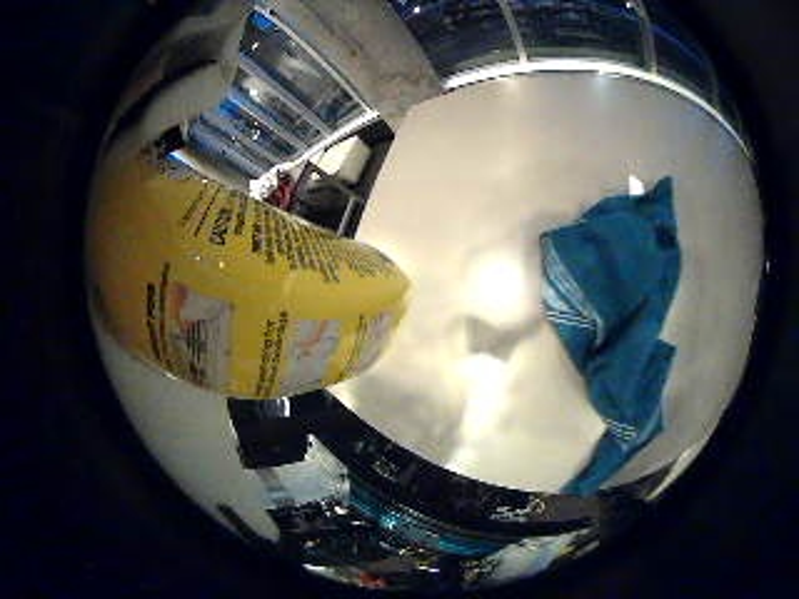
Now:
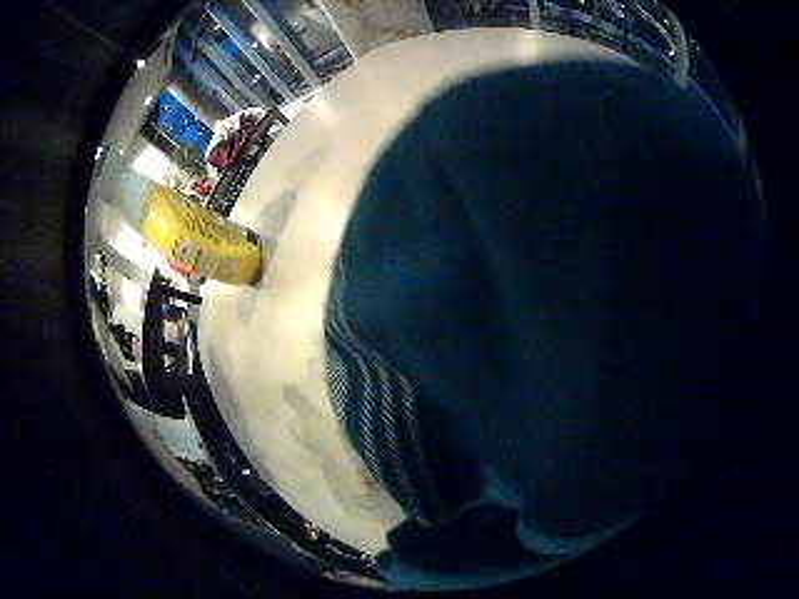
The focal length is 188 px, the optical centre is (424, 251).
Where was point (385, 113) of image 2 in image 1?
[493, 183]
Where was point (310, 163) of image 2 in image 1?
[449, 219]
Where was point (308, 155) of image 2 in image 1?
[440, 213]
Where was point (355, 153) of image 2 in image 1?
[490, 212]
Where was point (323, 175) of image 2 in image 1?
[471, 228]
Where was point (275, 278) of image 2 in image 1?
[467, 293]
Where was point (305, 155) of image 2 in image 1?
[437, 213]
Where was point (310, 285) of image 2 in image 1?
[502, 287]
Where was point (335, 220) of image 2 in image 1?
[502, 253]
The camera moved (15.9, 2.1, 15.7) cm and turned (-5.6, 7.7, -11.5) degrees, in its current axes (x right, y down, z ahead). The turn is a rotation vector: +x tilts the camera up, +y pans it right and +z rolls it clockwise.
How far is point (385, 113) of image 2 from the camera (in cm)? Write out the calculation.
In image 1: (493, 183)
Lens distortion: too large to triangulate
Depth ~ 18.7 cm
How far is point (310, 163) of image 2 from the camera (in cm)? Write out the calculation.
In image 1: (449, 219)
Lens distortion: too large to triangulate
Depth ~ 20.1 cm
